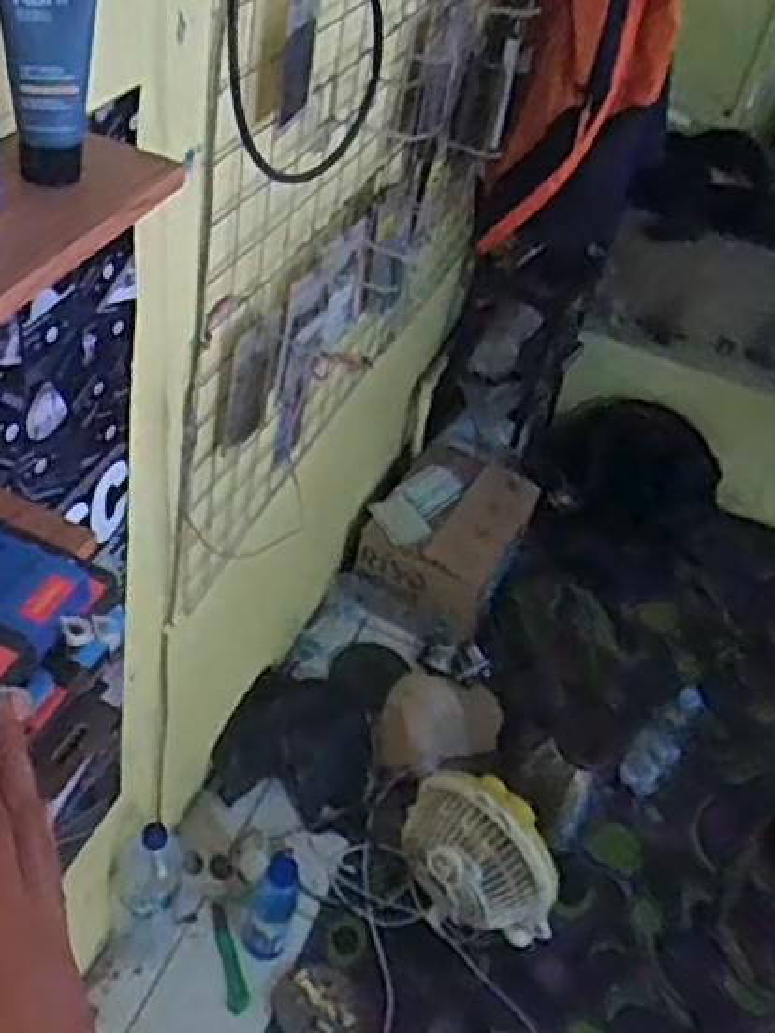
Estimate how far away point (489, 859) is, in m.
1.470
